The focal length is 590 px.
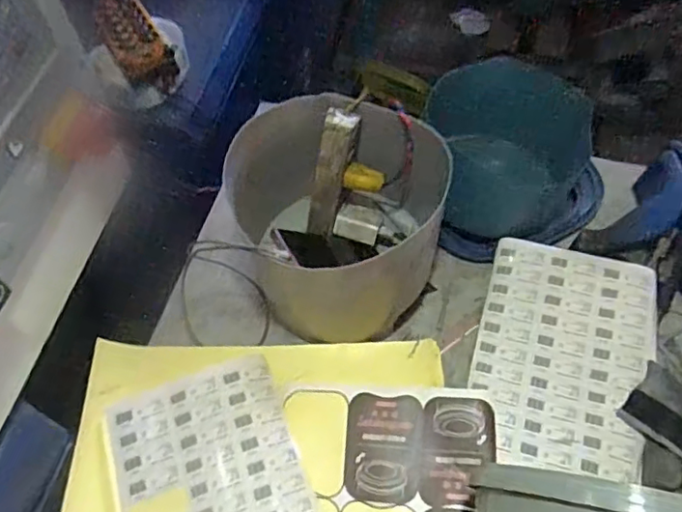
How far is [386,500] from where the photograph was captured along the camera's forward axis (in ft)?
1.93

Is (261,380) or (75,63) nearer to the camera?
(75,63)

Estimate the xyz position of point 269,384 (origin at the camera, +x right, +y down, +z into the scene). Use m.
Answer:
(-0.078, 0.140, 0.649)

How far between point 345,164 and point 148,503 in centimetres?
40.5

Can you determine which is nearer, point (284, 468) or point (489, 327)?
point (284, 468)

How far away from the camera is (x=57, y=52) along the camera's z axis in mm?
462

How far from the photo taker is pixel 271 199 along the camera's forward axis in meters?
0.64

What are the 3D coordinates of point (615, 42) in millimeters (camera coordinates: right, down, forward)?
(709, -552, 1538)

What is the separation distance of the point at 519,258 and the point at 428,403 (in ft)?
0.70

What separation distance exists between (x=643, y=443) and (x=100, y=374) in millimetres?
574

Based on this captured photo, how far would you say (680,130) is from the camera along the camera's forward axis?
58.46 inches

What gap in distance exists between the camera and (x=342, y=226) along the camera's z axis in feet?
2.25

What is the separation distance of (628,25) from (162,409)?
4.823 ft

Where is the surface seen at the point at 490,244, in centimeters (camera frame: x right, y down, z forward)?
(19.4, -1.4, 77.3)

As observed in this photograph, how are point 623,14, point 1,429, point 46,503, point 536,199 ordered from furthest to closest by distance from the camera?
point 623,14 > point 536,199 > point 46,503 > point 1,429

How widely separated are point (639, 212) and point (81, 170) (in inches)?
24.71

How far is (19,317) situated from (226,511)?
0.874 ft

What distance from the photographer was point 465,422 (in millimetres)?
605

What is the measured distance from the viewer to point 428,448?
0.60 metres

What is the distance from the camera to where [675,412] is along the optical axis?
60.3 cm

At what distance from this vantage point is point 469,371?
0.66m

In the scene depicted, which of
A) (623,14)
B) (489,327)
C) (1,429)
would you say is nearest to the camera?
(1,429)
